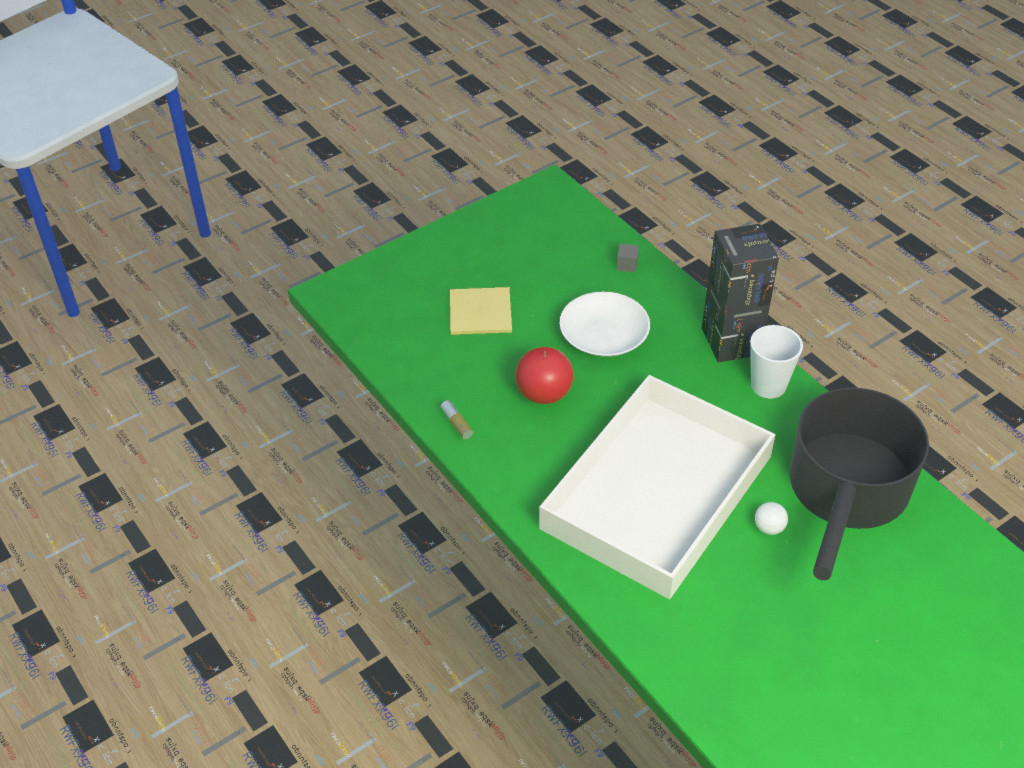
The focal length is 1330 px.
What is the Euclidean distance between the pot at pixel (859, 453) and the block at pixel (627, 258)? Round it.
Approximately 0.5 m.

closer to camera: the tray at pixel (657, 485) or the block at pixel (627, 258)?
The tray.

Checking: how far is the bowl at pixel (604, 323) from the surface at (561, 235)? Round it.
Approximately 0.2 m.

What's the spatial distance between the surface at (6, 49) and the tray at pixel (657, 485)? Round it.
Approximately 2.0 m.

quick check: the pot at pixel (859, 453) or the surface at (6, 49) closer to cam?
The pot at pixel (859, 453).

Tell me how far into the scene the surface at (554, 366) sits, measured from the camera. Round it.
Approximately 1.9 m.

Need the farther of the surface at (561, 235) and the surface at (1020, 613) from the camera.
The surface at (561, 235).

For the surface at (603, 490) and the surface at (39, 146), whose distance to the camera is larger?
The surface at (39, 146).

